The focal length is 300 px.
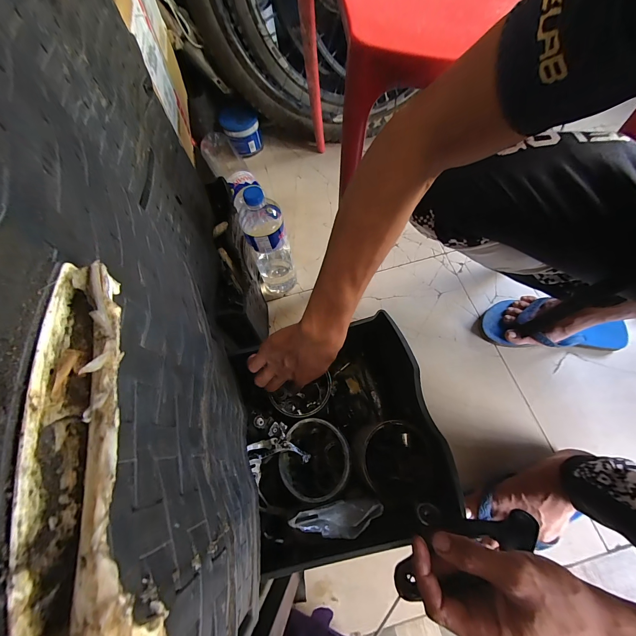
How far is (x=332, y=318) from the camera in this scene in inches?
13.52

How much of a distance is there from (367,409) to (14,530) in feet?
1.767

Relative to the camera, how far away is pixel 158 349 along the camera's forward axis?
0.145 metres

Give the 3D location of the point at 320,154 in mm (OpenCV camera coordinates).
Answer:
(7, -482, 876)

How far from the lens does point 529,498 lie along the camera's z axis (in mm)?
451

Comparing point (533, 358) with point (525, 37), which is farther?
point (533, 358)

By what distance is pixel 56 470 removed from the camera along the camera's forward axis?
2.78 inches

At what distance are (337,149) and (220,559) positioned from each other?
0.961 m

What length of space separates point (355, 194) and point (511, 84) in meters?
0.144

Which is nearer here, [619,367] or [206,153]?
[619,367]

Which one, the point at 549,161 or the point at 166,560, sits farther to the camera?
the point at 549,161

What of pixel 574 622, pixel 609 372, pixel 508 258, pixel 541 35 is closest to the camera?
pixel 541 35

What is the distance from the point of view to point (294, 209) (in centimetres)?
78.6

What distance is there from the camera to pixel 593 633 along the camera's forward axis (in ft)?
0.703

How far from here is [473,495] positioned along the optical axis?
1.626 ft

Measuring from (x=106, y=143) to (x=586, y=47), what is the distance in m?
0.333

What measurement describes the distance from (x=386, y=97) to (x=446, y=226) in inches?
7.35

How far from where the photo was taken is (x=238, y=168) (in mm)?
776

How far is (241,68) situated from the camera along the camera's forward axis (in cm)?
72.5

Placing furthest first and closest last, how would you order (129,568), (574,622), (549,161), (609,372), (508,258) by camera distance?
(609,372), (508,258), (549,161), (574,622), (129,568)

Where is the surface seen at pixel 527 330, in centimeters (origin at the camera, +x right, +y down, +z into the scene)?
(39.1, 2.3, 55.6)

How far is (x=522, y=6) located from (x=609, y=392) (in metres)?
0.652

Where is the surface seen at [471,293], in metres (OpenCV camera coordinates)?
(0.345, -0.056, 0.669)
